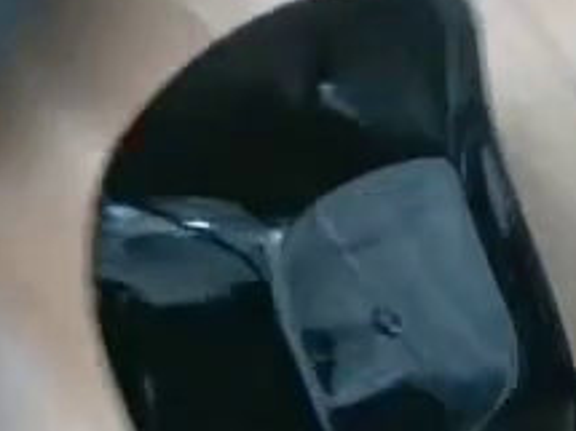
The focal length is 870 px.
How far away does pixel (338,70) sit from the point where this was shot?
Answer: I'd estimate 11.9 centimetres.
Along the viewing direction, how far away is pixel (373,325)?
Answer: That's 11.8 centimetres.
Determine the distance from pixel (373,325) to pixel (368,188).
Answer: Around 1.8 centimetres, point to point.
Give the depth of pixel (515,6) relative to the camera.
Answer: 14.5 centimetres or so.
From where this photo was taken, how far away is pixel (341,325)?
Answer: About 11.9 centimetres.
